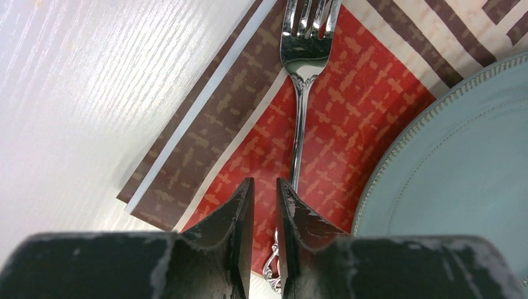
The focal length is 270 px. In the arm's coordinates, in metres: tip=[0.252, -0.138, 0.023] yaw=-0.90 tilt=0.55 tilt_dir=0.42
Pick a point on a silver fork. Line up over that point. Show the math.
Silver fork: at (305, 50)
Going straight down, the gripper lands at: (261, 175)
Error right in the picture ≈ 0.023 m
Error up in the picture ≈ 0.069 m
Picture right, in the arm's axes = (cos(yaw), sin(yaw)) = (cos(-0.90), sin(-0.90)) = (0.622, -0.783)
Picture up, in the arm's axes = (-sin(yaw), cos(yaw)) = (0.783, 0.622)
Move = error right * picture right + error up * picture up = 0.023 * (0.622, -0.783) + 0.069 * (0.783, 0.622) = (0.068, 0.025) m
Goal = tip + move = (0.252, -0.138) + (0.068, 0.025) = (0.320, -0.113) m
Length of the move = sqrt(0.068^2 + 0.025^2) = 0.072 m
Lined up before the move (within 0.02 m)? 0.072 >= 0.02, so no
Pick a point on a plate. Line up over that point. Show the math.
Plate: at (446, 188)
Going straight down, the gripper lands at: (261, 175)
Error right in the picture ≈ 0.121 m
Error up in the picture ≈ -0.015 m
Picture right, in the arm's axes = (cos(yaw), sin(yaw)) = (cos(-0.90), sin(-0.90)) = (0.622, -0.783)
Picture up, in the arm's axes = (-sin(yaw), cos(yaw)) = (0.783, 0.622)
Move = error right * picture right + error up * picture up = 0.121 * (0.622, -0.783) + (-0.015) * (0.783, 0.622) = (0.064, -0.104) m
Goal = tip + move = (0.252, -0.138) + (0.064, -0.104) = (0.316, -0.242) m
Length of the move = sqrt(0.064^2 + (-0.104)^2) = 0.122 m
Lined up before the move (within 0.02 m)? 0.122 >= 0.02, so no
